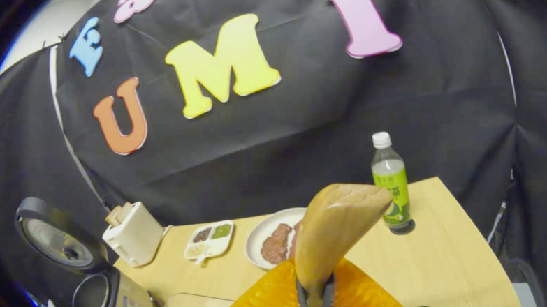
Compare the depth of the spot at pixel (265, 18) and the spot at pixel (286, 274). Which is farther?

the spot at pixel (265, 18)

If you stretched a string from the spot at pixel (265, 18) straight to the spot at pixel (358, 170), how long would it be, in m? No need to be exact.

0.64 metres

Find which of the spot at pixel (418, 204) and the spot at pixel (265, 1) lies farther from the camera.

the spot at pixel (265, 1)

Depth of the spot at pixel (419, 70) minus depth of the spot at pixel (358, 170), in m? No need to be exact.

-0.17 metres

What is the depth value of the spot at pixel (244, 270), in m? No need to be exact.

0.45 metres

